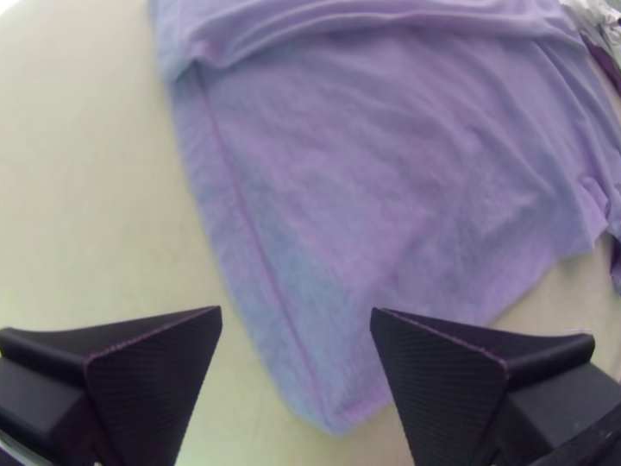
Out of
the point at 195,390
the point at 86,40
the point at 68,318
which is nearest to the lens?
the point at 195,390

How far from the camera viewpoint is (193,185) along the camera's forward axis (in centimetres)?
14.4

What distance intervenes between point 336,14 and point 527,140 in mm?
183

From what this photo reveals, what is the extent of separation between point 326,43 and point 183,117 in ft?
0.35

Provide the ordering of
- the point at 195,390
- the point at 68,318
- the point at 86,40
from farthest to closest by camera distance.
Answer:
the point at 86,40
the point at 68,318
the point at 195,390

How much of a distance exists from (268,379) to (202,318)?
0.07m

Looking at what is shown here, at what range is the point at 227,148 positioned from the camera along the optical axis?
5.90 inches

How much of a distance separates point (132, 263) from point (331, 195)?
0.11 metres

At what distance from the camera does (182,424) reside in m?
0.07

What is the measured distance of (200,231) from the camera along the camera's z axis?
14.1 cm

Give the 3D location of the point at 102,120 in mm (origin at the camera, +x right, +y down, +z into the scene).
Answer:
(-127, -71, 141)

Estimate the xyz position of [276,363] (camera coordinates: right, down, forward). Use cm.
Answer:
(-1.6, 6.4, 13.6)

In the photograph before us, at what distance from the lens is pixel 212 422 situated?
126 millimetres

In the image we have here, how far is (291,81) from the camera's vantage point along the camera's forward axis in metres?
0.16

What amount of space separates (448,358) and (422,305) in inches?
3.76

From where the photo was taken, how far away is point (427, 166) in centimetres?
16.7

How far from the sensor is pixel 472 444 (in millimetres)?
48

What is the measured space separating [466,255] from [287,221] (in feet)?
0.35

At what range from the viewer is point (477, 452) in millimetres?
46

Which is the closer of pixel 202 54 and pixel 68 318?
pixel 68 318

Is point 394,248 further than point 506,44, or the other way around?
point 506,44

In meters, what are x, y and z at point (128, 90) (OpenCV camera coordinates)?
(-0.113, -0.091, 0.147)

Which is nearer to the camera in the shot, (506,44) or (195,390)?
(195,390)
